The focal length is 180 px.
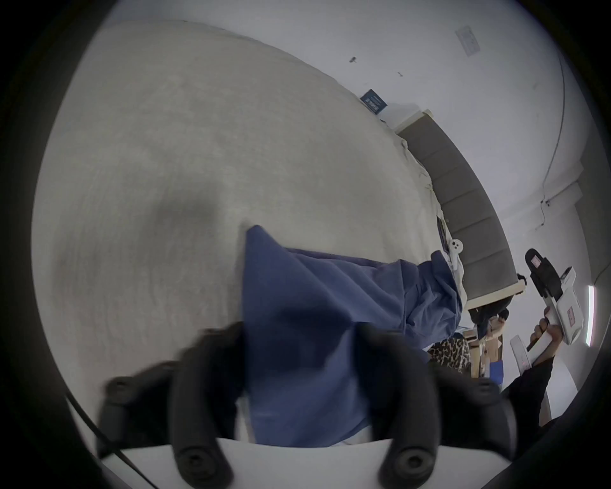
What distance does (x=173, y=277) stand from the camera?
0.286ft

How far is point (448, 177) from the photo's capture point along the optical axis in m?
0.707

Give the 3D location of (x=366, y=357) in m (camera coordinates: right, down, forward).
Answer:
(0.034, 0.063, 0.084)

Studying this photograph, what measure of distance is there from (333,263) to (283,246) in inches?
1.84

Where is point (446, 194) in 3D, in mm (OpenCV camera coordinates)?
(718, -259, 716)

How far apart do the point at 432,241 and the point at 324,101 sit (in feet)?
1.703

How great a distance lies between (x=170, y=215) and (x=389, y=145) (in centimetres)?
74.3

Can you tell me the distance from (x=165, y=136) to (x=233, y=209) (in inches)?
3.68

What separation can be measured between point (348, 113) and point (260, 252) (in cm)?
52.7

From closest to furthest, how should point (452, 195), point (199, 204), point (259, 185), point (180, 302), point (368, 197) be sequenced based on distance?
point (180, 302) → point (199, 204) → point (259, 185) → point (368, 197) → point (452, 195)

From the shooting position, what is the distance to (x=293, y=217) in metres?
0.162

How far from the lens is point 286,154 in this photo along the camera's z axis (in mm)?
186

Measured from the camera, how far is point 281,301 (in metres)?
0.119

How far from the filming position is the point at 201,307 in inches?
3.66

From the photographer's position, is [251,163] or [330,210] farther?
[330,210]

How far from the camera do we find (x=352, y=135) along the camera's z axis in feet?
1.163

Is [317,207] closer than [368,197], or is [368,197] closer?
[317,207]

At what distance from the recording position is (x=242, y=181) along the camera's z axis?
0.139 meters

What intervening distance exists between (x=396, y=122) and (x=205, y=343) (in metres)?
1.472

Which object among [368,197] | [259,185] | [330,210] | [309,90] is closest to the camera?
[259,185]

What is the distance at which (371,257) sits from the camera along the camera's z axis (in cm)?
22.7

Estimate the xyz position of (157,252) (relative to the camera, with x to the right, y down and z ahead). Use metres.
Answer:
(-0.089, 0.005, 0.085)

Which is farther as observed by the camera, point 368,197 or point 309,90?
point 309,90
